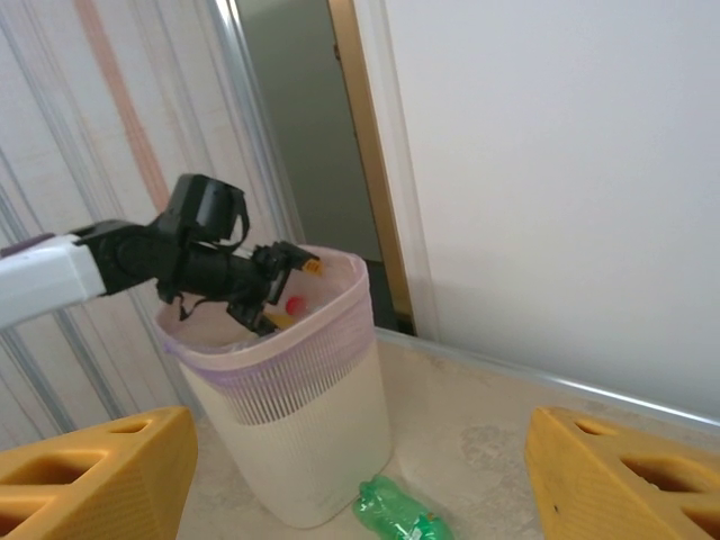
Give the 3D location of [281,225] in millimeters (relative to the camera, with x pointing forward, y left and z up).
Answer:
(997, 170, 94)

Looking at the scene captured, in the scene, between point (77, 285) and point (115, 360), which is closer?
point (77, 285)

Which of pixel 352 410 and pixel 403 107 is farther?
pixel 403 107

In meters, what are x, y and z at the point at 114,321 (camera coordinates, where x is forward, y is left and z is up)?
(0.771, 0.426, -0.094)

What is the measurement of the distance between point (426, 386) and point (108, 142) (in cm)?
68.2

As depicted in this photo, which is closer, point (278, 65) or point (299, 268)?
point (299, 268)

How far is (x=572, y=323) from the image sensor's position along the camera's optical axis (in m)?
0.748

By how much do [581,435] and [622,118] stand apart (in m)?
0.618

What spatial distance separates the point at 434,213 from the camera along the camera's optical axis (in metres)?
0.842

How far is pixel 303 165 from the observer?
2.876 meters

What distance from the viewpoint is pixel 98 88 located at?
70.9 centimetres

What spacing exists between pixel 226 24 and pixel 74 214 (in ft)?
1.467

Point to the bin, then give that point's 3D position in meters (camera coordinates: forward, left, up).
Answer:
(303, 416), at (0.506, 0.062, -0.171)

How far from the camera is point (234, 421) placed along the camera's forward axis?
0.489m

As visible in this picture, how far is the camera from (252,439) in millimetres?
499

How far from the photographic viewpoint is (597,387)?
2.291 feet

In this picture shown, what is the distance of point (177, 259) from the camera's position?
0.443 m

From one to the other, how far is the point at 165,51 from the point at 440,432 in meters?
0.798
